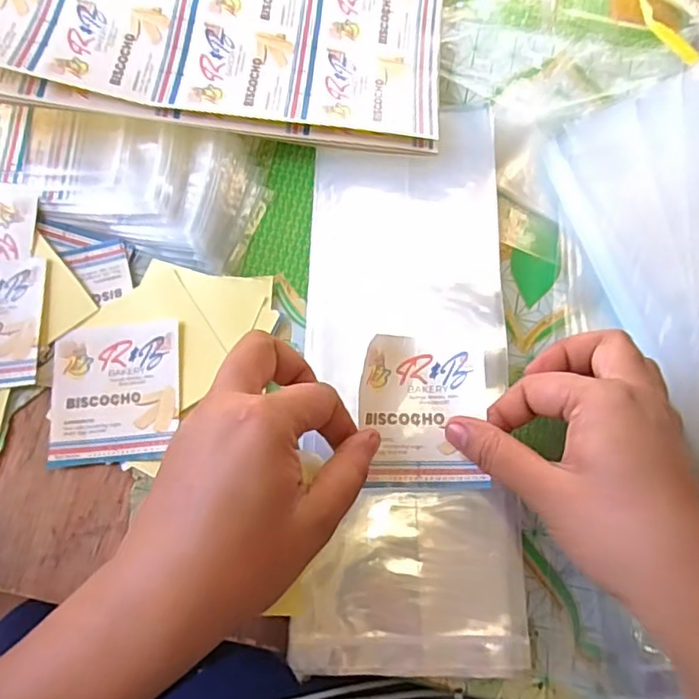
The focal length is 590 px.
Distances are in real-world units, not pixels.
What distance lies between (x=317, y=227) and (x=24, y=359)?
0.17 m

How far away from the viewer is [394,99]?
1.134ft

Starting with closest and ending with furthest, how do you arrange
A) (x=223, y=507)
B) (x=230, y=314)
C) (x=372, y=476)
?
(x=223, y=507) < (x=372, y=476) < (x=230, y=314)

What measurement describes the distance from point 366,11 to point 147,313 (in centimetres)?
23.0

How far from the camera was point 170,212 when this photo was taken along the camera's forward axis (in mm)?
334

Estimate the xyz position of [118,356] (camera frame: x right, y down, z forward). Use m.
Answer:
(-0.126, 0.004, 0.322)

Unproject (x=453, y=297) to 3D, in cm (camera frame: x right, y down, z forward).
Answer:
(5.6, -2.8, 31.5)

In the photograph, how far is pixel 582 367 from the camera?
0.29 metres

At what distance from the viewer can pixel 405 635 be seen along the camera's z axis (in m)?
0.28

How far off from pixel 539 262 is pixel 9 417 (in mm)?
307

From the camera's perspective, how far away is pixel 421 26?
0.37 metres

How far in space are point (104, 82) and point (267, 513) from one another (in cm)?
25.4

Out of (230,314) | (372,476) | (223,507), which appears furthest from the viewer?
(230,314)

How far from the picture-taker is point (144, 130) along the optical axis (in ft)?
1.13

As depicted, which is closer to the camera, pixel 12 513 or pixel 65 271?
pixel 12 513

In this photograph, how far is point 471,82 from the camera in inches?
14.80

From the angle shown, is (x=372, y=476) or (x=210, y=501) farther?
(x=372, y=476)

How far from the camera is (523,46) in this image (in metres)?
0.38

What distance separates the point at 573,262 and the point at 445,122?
0.363ft

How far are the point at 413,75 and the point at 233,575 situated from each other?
0.981 ft

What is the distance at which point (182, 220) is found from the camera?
335 mm

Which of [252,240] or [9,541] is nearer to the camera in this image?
[9,541]

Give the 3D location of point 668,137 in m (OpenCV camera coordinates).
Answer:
(0.180, -0.120, 0.333)
